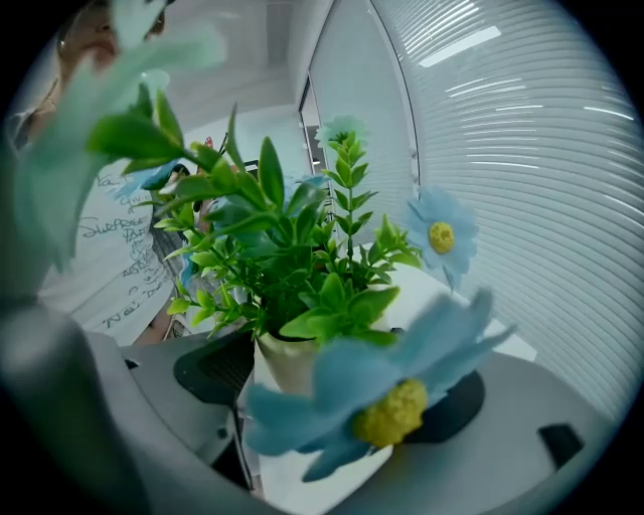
<question>I'd like the distance from the camera to the spot at (302,152). A rough figure will do.</question>
<answer>~2118 millimetres</answer>
<question>Is the spot at (408,133) more remote from the camera than the spot at (391,187)? True or false?</question>
<answer>false</answer>
<question>What's the depth to the spot at (378,174)? A rough figure will do.</question>
<answer>~732 millimetres</answer>
<question>So how far away from us is the spot at (378,215) in this picture? A rough figure will do.</question>
<answer>~854 millimetres</answer>
<question>For the log: distance between the spot at (304,161) and the spot at (378,215)? A rough figure will do.</question>
<answer>~1927 millimetres</answer>
<question>Where along the depth axis is the spot at (304,161), counting from the camera? A rough figure will do.</question>
<answer>~2183 millimetres</answer>
<question>Estimate how far the spot at (391,187) lies from the spot at (297,171) in the physical scene. A rough figure will do.</question>
<answer>~1979 millimetres</answer>
